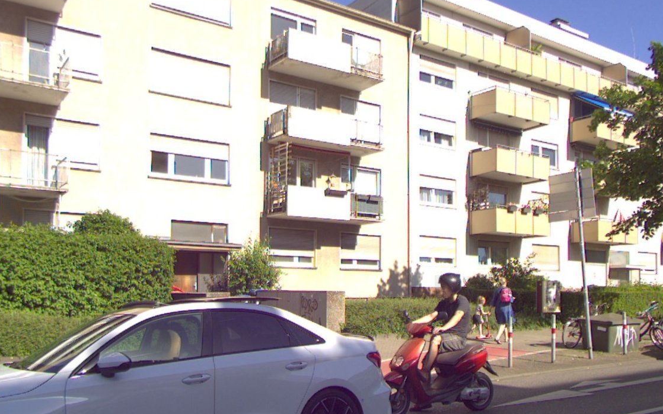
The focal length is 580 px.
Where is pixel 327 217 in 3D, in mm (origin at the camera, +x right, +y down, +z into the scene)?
(-181, 396, 23629)

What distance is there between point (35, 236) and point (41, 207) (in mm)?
4437

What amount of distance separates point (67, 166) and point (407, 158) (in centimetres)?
1494

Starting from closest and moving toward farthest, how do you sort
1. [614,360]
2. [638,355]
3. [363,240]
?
1. [614,360]
2. [638,355]
3. [363,240]

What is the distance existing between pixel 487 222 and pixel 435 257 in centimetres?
280

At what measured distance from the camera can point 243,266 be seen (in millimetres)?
19052

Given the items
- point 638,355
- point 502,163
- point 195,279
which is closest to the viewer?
point 638,355

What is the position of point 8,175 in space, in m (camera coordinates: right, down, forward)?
(-9.44, -0.92, 16.37)

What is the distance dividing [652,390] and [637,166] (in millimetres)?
11444

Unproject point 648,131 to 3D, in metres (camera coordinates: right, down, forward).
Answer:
(10.14, -2.25, 20.27)

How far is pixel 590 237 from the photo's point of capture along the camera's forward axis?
35.6 metres

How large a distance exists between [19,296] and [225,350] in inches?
405

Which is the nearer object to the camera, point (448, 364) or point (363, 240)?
point (448, 364)

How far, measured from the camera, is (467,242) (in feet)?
95.3

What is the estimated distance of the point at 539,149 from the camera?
118 feet

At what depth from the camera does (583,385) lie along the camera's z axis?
888cm

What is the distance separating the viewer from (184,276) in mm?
19599

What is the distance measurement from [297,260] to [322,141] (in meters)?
4.59

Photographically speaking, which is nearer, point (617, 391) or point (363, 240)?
point (617, 391)

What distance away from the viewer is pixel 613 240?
122ft

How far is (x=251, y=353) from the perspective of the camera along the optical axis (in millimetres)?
4498

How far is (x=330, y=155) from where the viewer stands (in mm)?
24433

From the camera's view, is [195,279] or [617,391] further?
[195,279]
